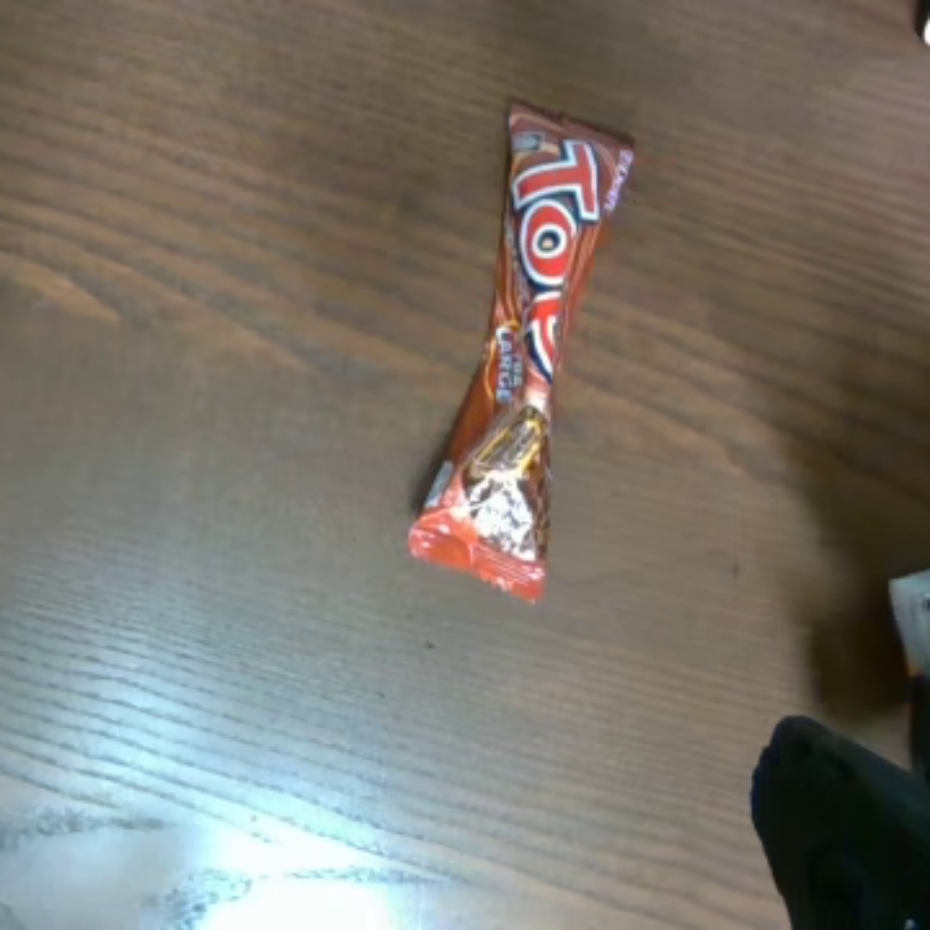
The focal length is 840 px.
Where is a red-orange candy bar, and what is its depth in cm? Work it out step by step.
Pixel: (481, 525)
Edge pixels: (473, 574), (580, 124)
Size in the image = √((580 − 473)² + (574 − 124)²) = 463 px
True size ≈ 17.2 cm
Distance from the camera = focal length × true size / size in the image = 840 × 17.2 / 463 = 31.2 cm
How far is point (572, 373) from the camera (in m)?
0.33
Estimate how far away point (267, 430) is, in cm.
32.3
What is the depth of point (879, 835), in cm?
7.4
